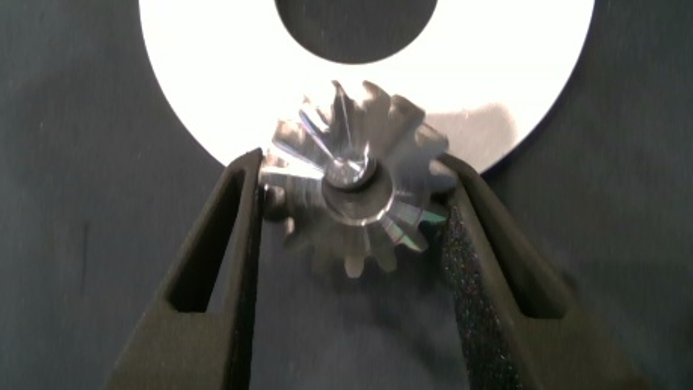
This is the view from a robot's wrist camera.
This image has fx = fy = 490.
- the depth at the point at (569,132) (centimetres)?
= 15.8
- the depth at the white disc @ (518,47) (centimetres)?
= 15.5
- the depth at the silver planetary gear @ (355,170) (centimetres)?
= 10.4
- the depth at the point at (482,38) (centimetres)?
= 15.5
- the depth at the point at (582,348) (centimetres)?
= 7.6
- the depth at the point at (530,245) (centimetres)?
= 9.4
